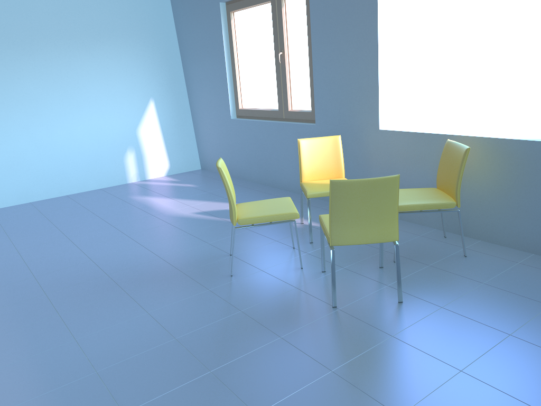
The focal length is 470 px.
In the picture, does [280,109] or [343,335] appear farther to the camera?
[280,109]

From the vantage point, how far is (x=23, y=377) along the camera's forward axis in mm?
2105

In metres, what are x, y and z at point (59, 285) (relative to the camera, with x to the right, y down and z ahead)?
(-1.37, 0.54, 3.04)

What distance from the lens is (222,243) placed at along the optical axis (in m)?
3.56

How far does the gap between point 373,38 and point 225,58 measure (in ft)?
7.19

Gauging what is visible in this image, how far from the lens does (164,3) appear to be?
5.98 meters

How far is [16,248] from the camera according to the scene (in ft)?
12.5

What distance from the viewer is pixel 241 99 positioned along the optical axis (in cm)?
538

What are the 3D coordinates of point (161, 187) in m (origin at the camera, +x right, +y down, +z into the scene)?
(-1.27, -0.18, 5.49)

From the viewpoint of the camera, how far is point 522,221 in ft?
9.69

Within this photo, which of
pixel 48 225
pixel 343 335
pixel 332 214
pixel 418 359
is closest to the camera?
pixel 418 359

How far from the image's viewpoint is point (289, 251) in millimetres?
3300

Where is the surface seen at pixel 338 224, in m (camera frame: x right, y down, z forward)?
(0.35, 0.11, 2.41)

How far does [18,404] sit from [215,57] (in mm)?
4353

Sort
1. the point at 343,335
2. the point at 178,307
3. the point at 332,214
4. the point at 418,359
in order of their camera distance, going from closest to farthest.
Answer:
the point at 418,359 → the point at 343,335 → the point at 332,214 → the point at 178,307

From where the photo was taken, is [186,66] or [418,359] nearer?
[418,359]

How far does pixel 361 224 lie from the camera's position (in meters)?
2.40

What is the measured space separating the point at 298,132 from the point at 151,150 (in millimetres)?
2285

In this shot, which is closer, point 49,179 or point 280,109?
point 280,109

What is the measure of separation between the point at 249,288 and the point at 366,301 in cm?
70

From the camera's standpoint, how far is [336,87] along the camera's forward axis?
13.1 feet

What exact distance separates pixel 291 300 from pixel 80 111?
4013 mm

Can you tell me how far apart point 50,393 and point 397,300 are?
1719 mm
